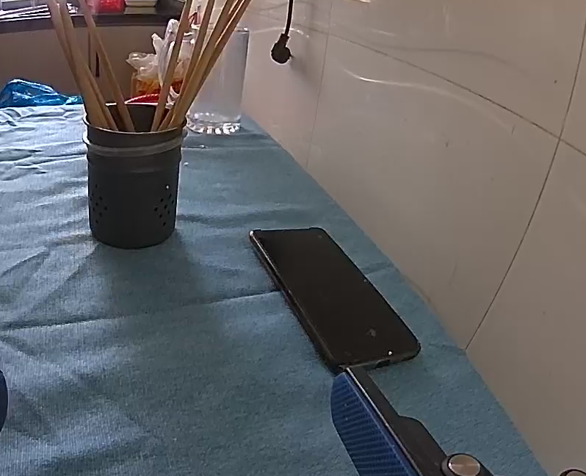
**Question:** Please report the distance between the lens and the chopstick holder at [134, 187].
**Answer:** Its depth is about 318mm.

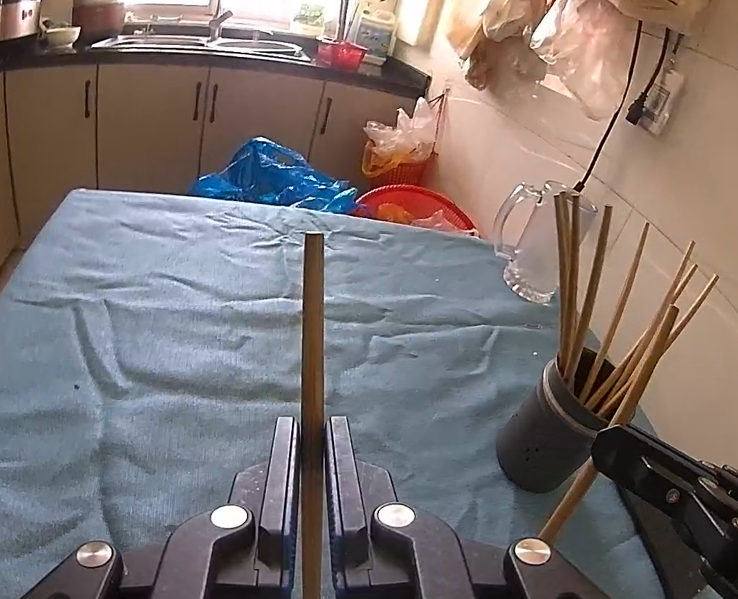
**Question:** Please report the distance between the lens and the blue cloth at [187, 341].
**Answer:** Its depth is about 338mm.

